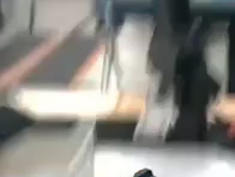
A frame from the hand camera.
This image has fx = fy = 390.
the spot at pixel [203, 47] depth value ... 53 centimetres
the spot at pixel [138, 158] depth value ... 57 centimetres
the spot at pixel [107, 105] depth value ... 73 centimetres
the spot at pixel [190, 23] depth value ... 52 centimetres
the spot at pixel [70, 36] depth value ... 437 centimetres
